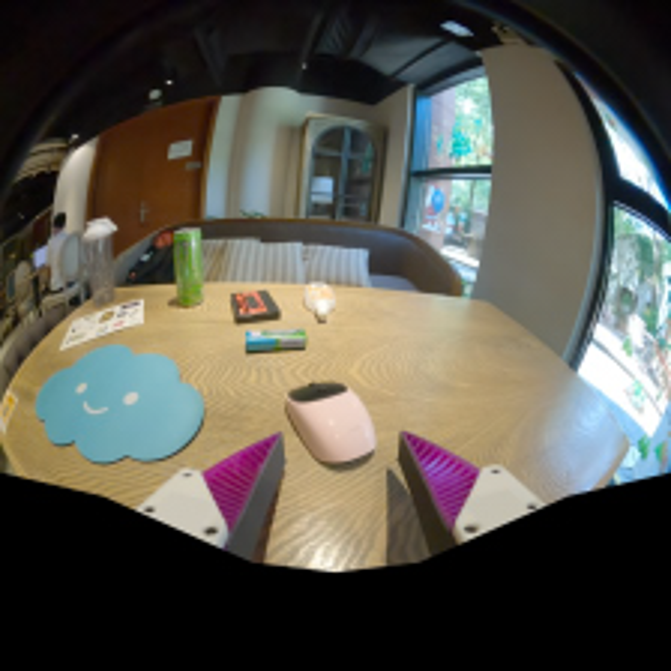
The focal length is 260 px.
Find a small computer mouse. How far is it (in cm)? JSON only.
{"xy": [331, 417], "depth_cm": 22.5}
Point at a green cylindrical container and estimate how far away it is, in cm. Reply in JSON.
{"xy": [187, 241], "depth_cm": 40.5}
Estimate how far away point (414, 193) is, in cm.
203.5
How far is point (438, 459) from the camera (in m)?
0.11
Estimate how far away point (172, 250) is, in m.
1.25
